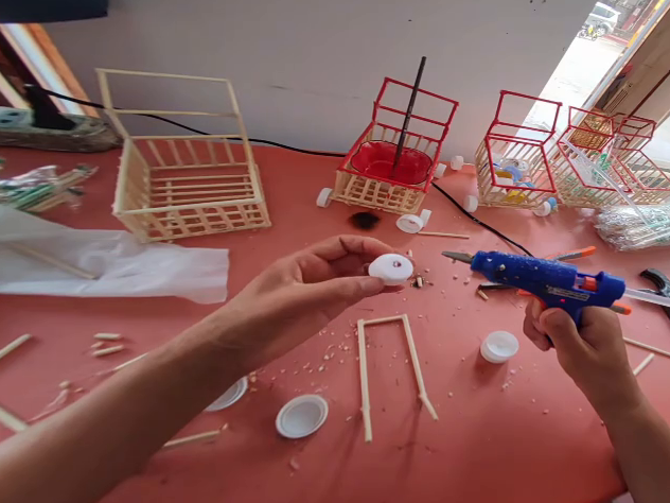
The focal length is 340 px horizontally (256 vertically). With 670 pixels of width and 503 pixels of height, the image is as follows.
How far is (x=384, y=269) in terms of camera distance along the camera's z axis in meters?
0.259

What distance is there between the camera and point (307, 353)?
0.337m

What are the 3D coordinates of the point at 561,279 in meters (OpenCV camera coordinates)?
(0.136, 0.028, 0.185)

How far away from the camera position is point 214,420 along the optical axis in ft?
1.018

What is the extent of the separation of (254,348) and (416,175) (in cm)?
30.4

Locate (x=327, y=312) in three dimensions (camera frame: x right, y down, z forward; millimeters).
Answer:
(-3, 60, 291)

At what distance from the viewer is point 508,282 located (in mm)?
206

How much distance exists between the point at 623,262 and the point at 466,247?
247 mm

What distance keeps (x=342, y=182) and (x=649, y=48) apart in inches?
20.15

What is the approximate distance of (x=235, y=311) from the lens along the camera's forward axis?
0.841ft

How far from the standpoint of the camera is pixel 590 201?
42.6cm

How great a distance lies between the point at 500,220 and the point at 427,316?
8.49 inches

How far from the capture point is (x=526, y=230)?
0.431 m

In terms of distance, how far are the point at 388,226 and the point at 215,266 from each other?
176 millimetres

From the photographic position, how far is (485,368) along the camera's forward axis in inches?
12.26

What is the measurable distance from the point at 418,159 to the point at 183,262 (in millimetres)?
281

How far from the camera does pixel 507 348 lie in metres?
0.307

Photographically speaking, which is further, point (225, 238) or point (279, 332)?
point (225, 238)

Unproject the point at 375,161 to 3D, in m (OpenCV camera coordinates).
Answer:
(0.045, -0.153, 0.447)
